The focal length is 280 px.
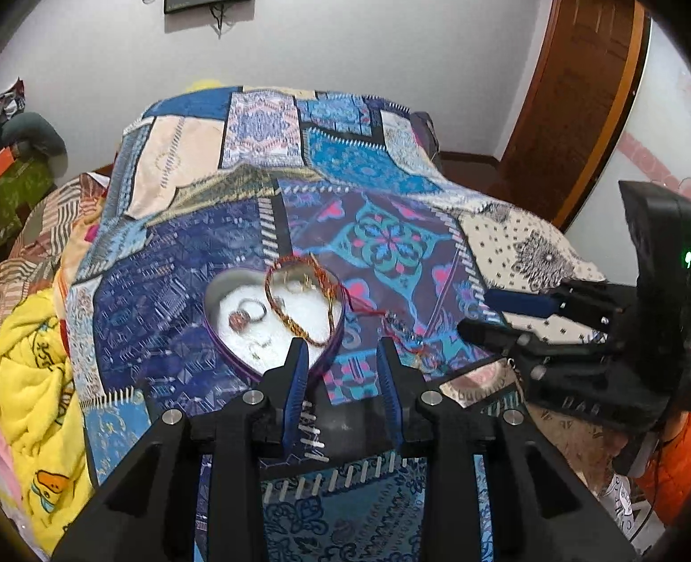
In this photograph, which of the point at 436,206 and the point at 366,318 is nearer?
the point at 366,318

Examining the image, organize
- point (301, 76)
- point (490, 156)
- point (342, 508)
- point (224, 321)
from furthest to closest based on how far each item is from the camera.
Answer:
point (490, 156) > point (301, 76) > point (224, 321) > point (342, 508)

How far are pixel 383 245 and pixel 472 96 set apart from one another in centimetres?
185.3

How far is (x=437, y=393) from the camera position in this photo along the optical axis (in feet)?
0.255

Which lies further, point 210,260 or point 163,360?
point 210,260

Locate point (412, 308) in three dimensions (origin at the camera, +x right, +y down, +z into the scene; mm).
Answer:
(60, 25, 237)

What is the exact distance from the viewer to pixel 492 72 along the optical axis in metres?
1.242

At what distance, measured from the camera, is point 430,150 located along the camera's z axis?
4.382 feet

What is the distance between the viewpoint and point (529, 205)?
5.336ft

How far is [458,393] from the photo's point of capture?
0.190 m

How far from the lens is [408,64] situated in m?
1.141

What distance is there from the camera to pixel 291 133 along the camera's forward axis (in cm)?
52.5

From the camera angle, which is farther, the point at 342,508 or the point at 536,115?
the point at 536,115

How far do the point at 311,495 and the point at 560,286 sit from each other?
22.2 centimetres

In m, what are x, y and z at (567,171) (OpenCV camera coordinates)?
(1.452, -0.708, 1.236)

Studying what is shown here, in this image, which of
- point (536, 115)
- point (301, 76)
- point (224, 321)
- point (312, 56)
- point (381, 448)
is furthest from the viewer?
point (536, 115)

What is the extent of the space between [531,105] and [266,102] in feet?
6.375

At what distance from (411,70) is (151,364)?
5.557ft

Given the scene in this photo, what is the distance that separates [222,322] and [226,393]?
4.9 centimetres

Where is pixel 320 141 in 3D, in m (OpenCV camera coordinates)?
(-0.055, -0.301, 0.538)

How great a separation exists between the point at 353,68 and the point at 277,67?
39.5 centimetres

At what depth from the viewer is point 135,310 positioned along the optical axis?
0.596 ft

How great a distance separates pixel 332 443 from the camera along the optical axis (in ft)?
0.492
